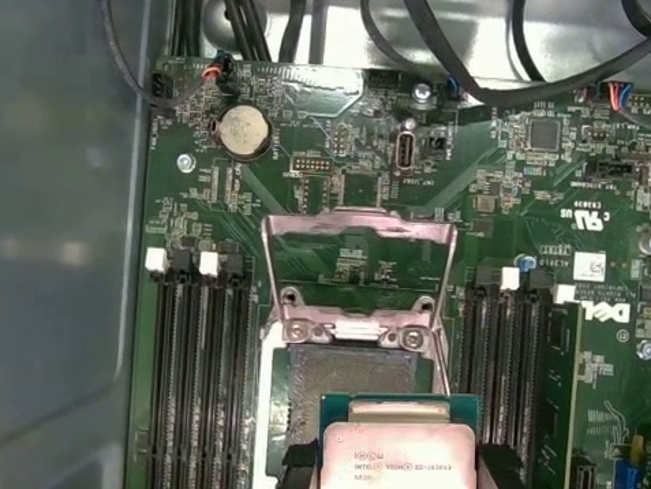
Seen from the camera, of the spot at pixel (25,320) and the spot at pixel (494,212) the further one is the spot at pixel (494,212).
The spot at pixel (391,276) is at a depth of 22.2 cm.
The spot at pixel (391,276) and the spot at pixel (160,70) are 12.5 cm apart.
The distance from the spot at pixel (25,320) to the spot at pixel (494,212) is 17.1 cm.
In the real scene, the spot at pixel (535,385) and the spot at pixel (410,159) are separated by 10.5 cm, point to point.
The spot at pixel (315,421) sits 21.8 cm from the camera.
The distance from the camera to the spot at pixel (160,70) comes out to 22.4 cm.
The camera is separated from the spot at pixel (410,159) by 21.3 cm.
